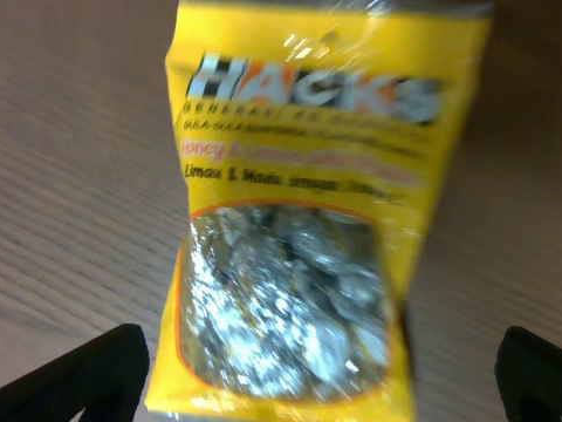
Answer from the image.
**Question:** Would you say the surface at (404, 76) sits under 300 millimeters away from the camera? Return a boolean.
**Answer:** true

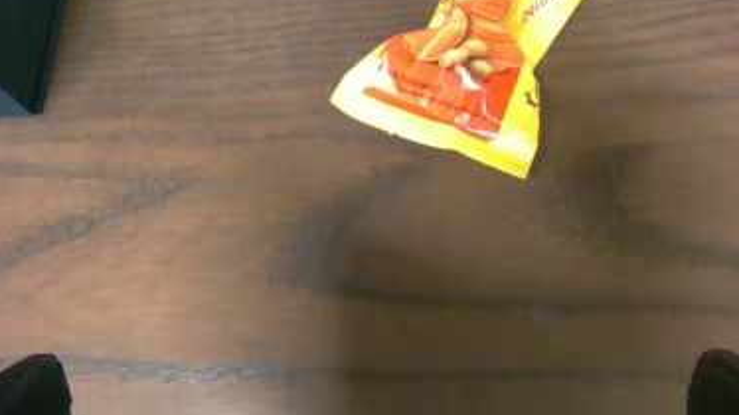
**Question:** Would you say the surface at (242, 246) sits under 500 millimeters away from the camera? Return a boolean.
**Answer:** true

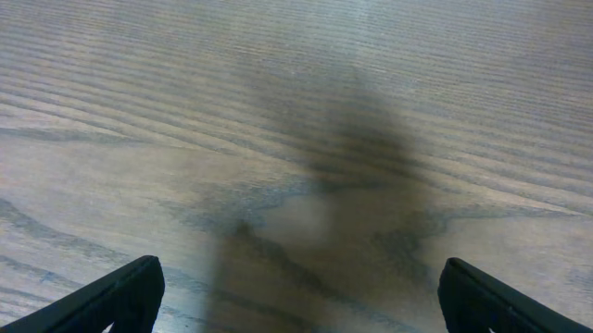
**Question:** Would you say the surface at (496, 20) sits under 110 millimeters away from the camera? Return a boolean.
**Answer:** false

